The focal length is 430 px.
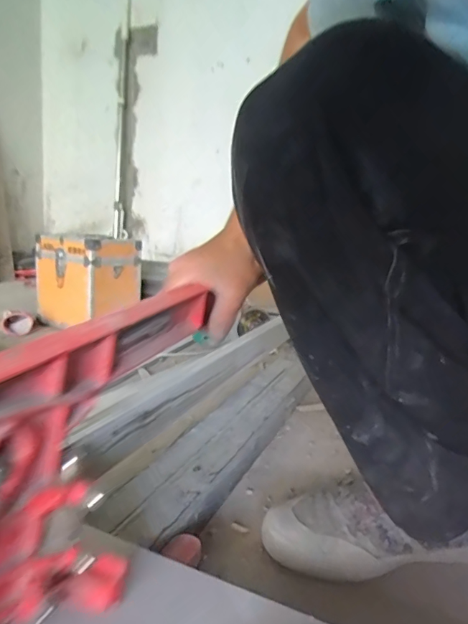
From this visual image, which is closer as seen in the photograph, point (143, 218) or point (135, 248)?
point (135, 248)

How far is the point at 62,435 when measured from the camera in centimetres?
25.4

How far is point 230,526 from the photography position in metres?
0.442

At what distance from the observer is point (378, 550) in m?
0.379

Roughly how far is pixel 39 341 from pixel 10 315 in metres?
0.905

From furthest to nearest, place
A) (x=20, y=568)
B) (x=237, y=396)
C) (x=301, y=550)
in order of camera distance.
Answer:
(x=237, y=396), (x=301, y=550), (x=20, y=568)

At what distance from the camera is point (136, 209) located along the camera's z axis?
2.168 m

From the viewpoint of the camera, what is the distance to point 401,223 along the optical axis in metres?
0.207

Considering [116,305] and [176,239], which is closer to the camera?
[116,305]

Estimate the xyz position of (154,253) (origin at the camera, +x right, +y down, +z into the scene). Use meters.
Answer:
(-0.371, -0.273, 2.027)

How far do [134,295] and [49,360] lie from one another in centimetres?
94.3

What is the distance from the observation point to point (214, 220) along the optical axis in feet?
7.355

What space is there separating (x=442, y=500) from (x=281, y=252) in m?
0.257

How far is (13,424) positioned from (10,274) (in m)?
2.013

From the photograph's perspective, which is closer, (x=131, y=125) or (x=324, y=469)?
(x=324, y=469)

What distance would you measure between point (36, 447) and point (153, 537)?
0.174 m

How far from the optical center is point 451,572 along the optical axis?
0.415 m

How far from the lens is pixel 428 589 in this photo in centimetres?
39.1

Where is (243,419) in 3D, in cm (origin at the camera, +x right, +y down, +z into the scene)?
(1.3, 14.7, 59.5)

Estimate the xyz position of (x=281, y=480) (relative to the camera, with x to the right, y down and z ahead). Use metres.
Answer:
(0.058, 0.206, 0.530)

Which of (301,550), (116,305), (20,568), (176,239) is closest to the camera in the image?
(20,568)

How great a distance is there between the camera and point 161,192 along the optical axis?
222.1cm

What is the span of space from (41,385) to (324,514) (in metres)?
0.299
